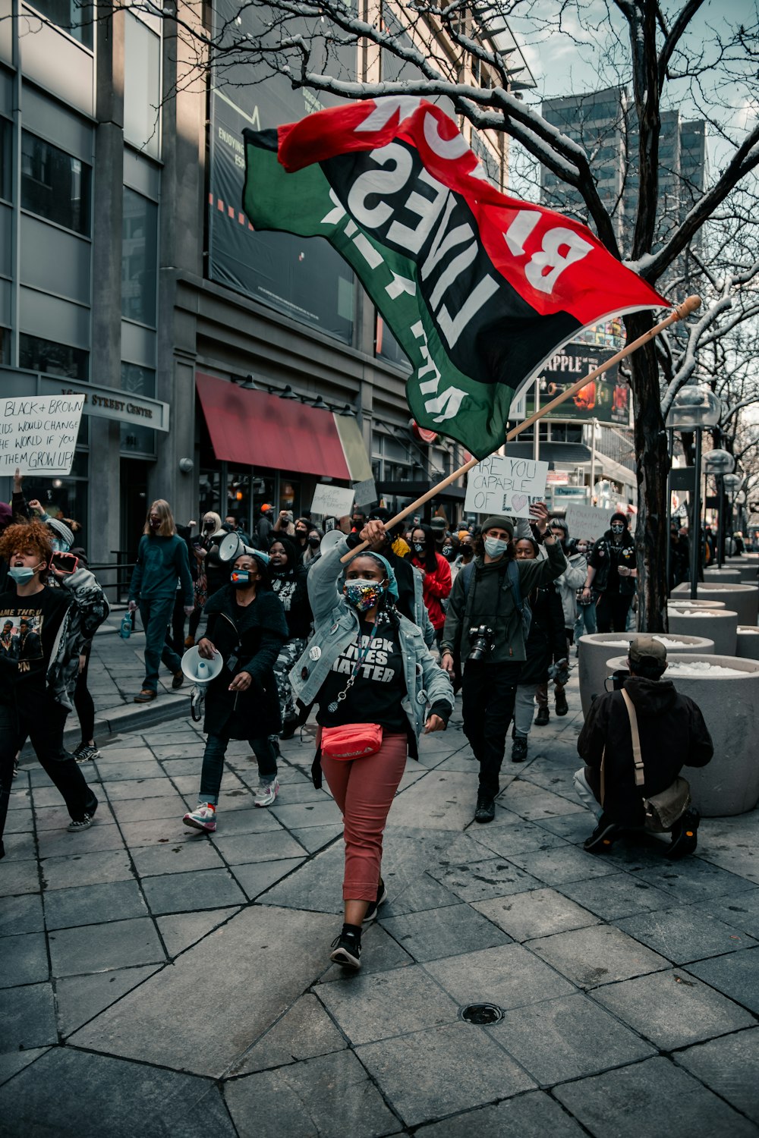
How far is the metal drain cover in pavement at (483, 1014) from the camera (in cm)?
324.8
